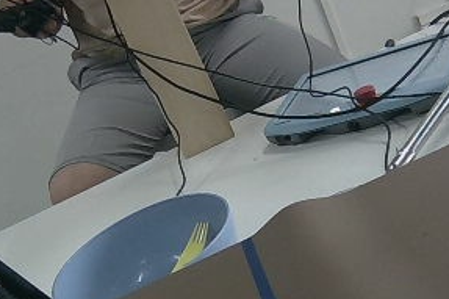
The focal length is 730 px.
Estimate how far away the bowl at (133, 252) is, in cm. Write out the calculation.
Actual size: about 19.5 cm
Opposite edges: (51, 291), (228, 207)
Size in pixels = sqrt((228 - 51)^2 + (291 - 207)^2) = 196 px
Distance = focal length * actual size / size in pixels = 730 * 19.5 / 196 = 72.6 cm
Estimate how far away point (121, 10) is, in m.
1.114
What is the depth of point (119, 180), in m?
1.258
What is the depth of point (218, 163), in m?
1.114
